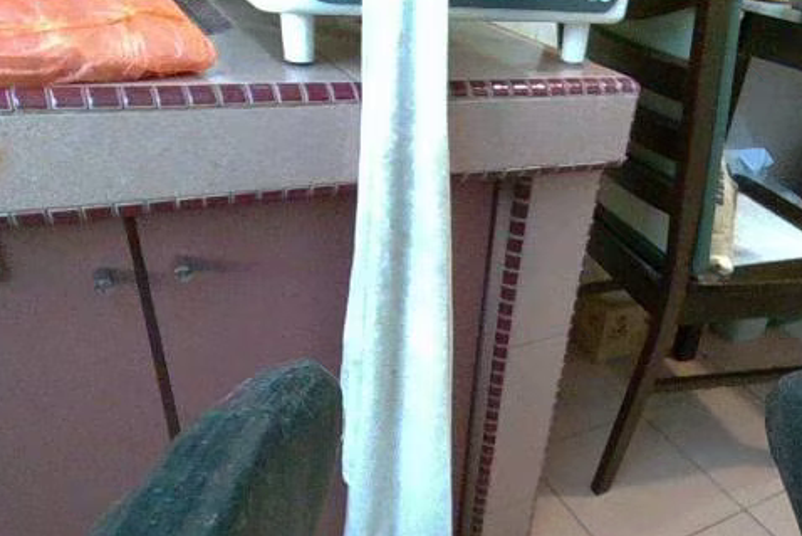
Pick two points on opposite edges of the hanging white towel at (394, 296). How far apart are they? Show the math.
True span ≈ 8.6 cm
Endpoints: (349, 296), (451, 298)
Span in pixels = √((451 − 349)² + (298 − 296)²) = 102 px
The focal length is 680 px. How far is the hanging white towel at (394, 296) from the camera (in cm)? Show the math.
Distance from the camera = focal length × true span ÷ span in pixels = 680 × 8.6 ÷ 102 = 57.3 cm
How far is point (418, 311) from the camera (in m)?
0.565
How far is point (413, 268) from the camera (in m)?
0.547
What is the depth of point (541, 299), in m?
0.771
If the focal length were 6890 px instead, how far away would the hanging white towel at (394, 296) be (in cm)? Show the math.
Distance from the camera = focal length × true span ÷ span in pixels = 6890 × 8.6 ÷ 102 = 580.9 cm
